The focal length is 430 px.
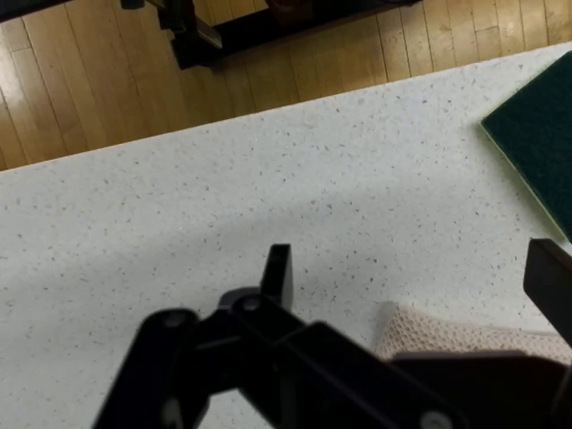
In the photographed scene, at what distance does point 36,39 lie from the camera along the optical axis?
1190 mm

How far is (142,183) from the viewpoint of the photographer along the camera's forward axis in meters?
0.319

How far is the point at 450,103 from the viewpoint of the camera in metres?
0.283

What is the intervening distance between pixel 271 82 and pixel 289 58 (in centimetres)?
7.7

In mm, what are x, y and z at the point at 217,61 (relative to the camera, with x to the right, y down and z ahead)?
(-173, -394, 1137)

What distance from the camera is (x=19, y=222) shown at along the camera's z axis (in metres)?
0.336

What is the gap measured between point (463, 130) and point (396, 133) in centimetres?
4.6

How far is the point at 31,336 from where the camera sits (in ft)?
1.167

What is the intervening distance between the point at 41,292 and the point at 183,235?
120 mm

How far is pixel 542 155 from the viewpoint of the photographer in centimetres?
26.8

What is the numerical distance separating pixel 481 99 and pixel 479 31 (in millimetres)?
910

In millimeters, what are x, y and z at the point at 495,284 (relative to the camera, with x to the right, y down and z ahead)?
(153, 51, 306)

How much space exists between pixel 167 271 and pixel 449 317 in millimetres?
212

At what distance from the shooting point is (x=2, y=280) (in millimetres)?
347

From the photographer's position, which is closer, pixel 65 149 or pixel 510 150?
pixel 510 150

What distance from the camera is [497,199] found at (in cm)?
29.2

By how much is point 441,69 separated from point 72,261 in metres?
0.993

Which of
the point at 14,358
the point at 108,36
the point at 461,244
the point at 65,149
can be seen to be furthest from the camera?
the point at 65,149

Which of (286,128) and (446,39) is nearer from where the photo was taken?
(286,128)

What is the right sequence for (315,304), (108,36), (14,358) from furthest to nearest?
1. (108,36)
2. (14,358)
3. (315,304)

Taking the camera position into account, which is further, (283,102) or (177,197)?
(283,102)

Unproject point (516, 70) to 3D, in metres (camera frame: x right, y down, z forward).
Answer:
(0.152, -0.095, 0.273)

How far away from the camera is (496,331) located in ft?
1.027
